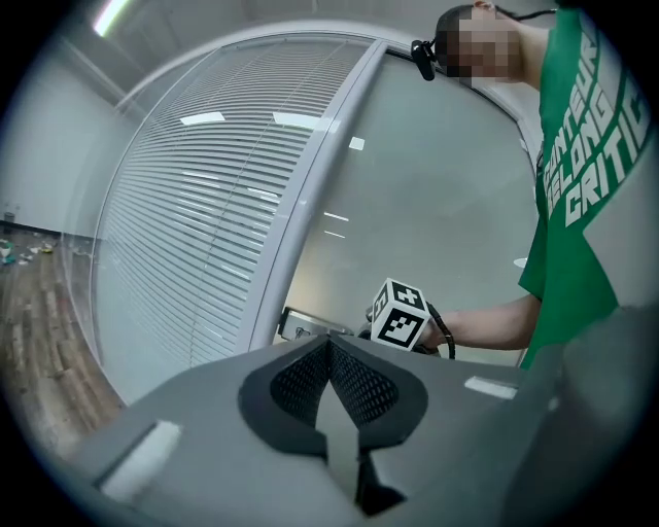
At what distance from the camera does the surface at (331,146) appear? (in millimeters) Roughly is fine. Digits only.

297

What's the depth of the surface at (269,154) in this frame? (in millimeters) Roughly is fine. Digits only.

319

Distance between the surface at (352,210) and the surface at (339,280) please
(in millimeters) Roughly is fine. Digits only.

164

